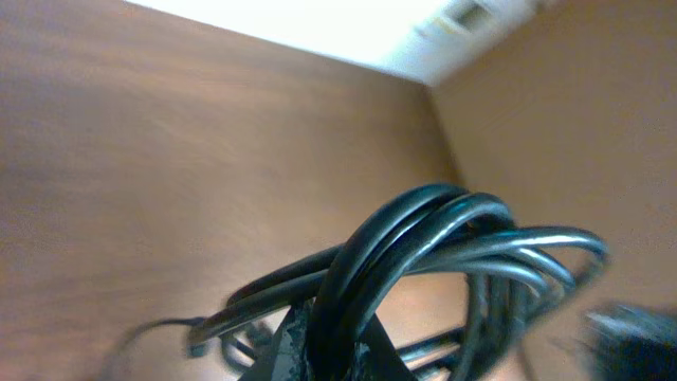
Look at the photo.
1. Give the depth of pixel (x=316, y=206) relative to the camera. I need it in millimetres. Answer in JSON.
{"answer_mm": 556}
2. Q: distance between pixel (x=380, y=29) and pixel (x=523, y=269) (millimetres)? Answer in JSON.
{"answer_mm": 672}
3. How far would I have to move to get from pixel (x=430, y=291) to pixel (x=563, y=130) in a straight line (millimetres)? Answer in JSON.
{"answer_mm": 452}
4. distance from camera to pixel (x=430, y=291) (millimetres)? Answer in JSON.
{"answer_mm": 661}
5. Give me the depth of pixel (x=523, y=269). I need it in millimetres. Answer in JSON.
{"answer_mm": 107}
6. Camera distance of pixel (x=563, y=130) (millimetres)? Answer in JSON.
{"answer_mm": 733}
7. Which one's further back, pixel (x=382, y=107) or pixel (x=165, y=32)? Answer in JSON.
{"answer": "pixel (x=382, y=107)"}
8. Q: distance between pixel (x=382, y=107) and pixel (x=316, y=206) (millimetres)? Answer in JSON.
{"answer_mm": 338}
